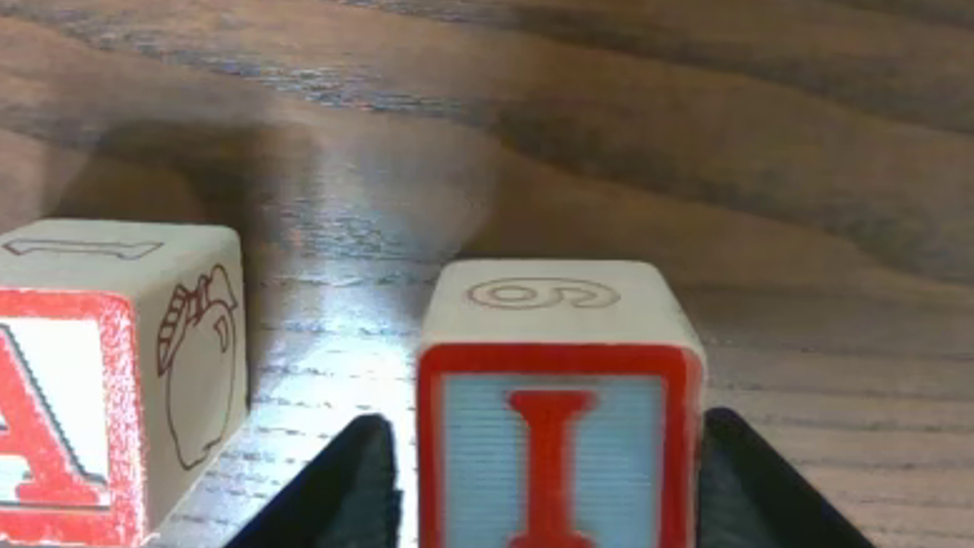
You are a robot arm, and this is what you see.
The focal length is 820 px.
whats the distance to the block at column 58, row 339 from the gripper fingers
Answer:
2.1 inches.
